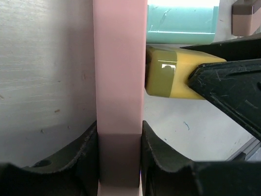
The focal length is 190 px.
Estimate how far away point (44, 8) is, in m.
0.10
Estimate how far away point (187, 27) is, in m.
0.11
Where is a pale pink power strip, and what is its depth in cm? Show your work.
Pixel: (119, 45)
Opposite edges: (96, 89), (144, 89)
Apparent size = 144 - 96 = 48 px
Physical size ≈ 2.6 cm
Depth = focal length × physical size / apparent size = 190 × 2.6 / 48 = 10.3 cm
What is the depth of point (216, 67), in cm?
9.8
